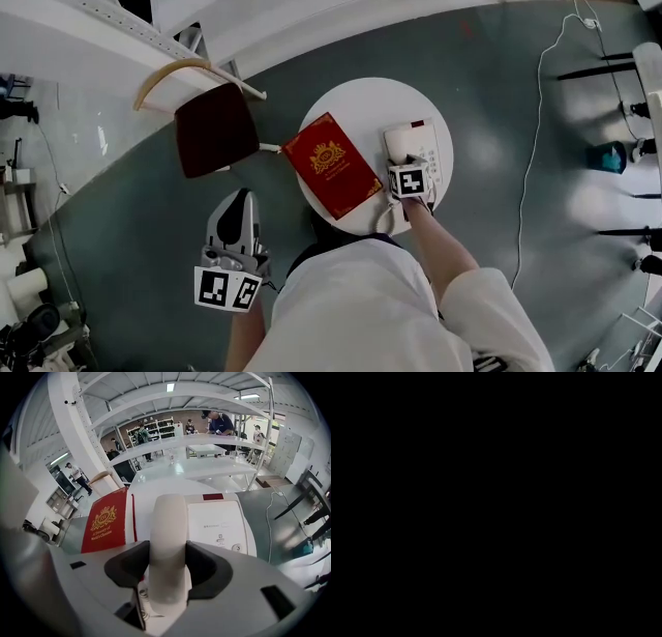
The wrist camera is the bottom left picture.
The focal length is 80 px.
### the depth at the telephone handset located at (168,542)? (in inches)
About 3.4 inches

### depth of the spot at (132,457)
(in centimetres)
About 63.1 centimetres

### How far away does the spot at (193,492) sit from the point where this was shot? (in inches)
About 9.4 inches

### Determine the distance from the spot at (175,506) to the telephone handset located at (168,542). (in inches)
About 1.8 inches

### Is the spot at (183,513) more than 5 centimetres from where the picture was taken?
Yes

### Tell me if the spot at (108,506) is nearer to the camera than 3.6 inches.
No

